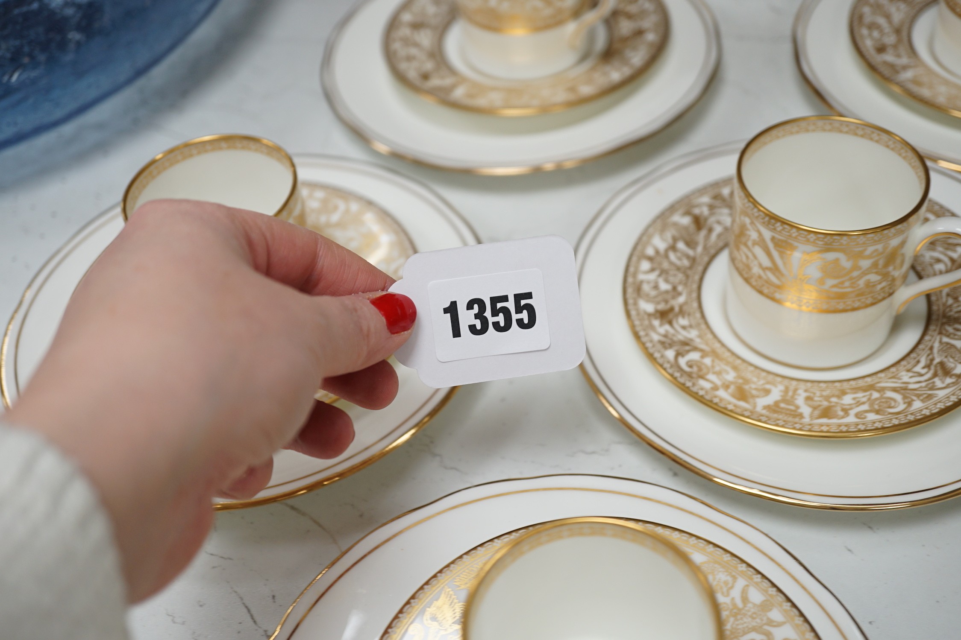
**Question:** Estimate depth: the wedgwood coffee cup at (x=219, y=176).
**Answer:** 384 mm

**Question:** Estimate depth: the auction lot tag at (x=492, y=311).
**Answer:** 293 mm

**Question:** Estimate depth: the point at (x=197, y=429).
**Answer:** 238 mm

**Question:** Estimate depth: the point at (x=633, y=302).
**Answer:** 346 mm

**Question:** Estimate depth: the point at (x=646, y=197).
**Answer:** 377 mm

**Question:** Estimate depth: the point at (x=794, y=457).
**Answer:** 309 mm

